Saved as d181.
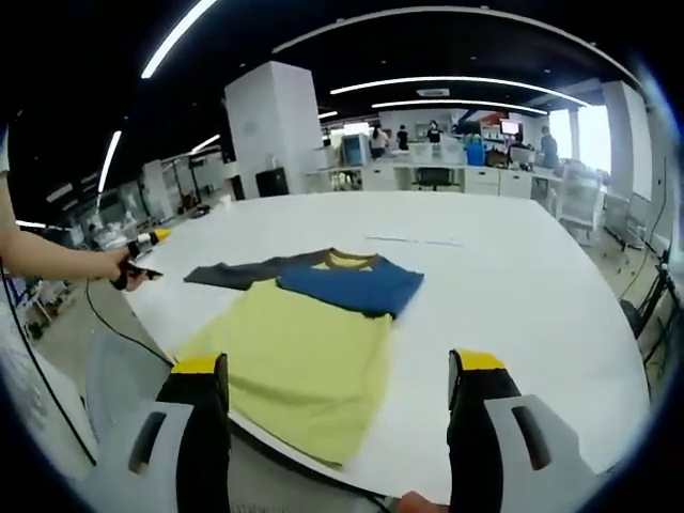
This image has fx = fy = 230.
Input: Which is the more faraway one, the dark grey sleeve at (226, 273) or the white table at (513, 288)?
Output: The dark grey sleeve.
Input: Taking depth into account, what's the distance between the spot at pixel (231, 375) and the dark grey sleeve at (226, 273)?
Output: 14.4 inches.
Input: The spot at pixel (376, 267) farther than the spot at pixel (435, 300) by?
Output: 4.7 inches.
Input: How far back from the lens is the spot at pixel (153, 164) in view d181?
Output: 190.5 inches.
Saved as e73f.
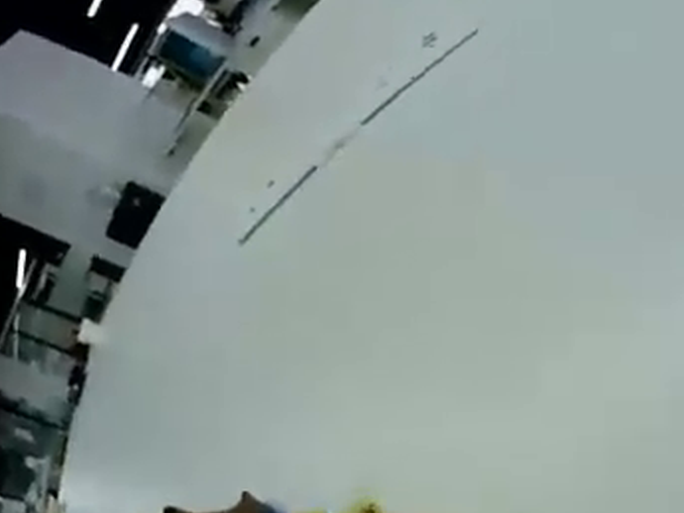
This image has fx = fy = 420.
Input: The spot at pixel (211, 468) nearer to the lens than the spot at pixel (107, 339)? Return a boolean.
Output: True
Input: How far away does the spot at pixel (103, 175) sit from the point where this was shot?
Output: 101.5 inches.
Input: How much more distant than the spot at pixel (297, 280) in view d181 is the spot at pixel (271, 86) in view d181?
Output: 73.2 inches.
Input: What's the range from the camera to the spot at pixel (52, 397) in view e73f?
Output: 226.7 inches.
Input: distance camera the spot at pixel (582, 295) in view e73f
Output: 5.0 inches.
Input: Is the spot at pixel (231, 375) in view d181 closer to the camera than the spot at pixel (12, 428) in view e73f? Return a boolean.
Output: True
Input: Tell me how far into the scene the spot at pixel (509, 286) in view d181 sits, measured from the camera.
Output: 14.2 inches.
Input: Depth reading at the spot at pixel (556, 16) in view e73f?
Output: 7.8 inches.
